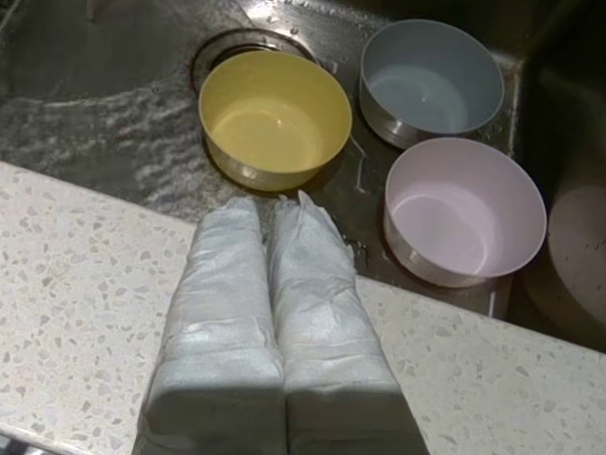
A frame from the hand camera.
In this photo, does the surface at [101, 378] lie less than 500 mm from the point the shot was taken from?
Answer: yes
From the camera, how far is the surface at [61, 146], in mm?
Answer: 487 mm
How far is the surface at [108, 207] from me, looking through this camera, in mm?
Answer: 226 mm
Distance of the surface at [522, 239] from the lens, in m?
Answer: 0.445 m
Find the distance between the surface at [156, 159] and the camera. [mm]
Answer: 494 mm
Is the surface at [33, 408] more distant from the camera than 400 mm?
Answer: no
